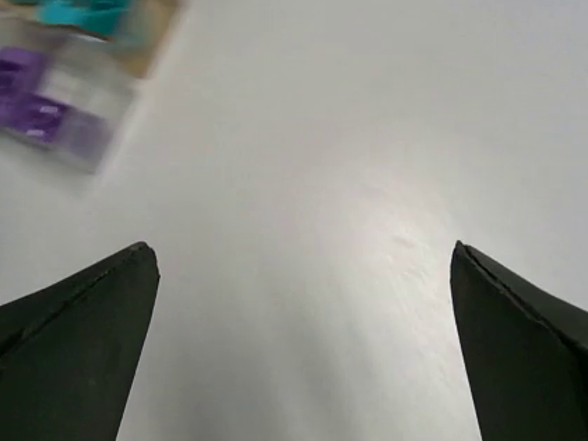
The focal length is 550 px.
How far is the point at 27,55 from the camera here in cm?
39.7

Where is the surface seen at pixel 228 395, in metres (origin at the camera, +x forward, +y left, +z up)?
(0.368, 0.043, -0.115)

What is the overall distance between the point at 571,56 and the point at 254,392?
1.088 ft

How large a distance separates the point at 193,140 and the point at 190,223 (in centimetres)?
6.3

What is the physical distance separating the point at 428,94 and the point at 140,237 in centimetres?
23.3

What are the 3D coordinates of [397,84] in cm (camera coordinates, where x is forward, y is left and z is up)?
(39.9, -7.7, 10.1)

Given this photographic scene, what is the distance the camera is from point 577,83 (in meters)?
0.385

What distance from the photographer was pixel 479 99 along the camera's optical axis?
1.281 ft

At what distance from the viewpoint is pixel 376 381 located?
0.360 metres

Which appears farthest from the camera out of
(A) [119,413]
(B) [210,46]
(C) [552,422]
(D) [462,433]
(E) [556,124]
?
(B) [210,46]

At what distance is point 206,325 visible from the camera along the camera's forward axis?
14.90 inches

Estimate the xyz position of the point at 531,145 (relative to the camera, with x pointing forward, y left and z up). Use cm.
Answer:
(38.0, -17.0, 5.3)

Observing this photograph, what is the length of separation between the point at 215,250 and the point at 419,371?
0.161m

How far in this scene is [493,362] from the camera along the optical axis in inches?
4.41

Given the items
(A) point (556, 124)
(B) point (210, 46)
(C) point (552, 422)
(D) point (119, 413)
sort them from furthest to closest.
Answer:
1. (B) point (210, 46)
2. (A) point (556, 124)
3. (D) point (119, 413)
4. (C) point (552, 422)

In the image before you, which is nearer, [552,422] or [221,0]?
[552,422]

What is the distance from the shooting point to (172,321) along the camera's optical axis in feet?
1.251

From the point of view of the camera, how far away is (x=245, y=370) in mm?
370

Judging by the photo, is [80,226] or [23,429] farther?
[80,226]

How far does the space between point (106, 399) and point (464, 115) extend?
0.334m

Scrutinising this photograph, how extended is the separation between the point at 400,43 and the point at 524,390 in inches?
13.86

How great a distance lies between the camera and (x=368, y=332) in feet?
1.203

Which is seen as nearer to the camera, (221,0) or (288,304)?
(288,304)
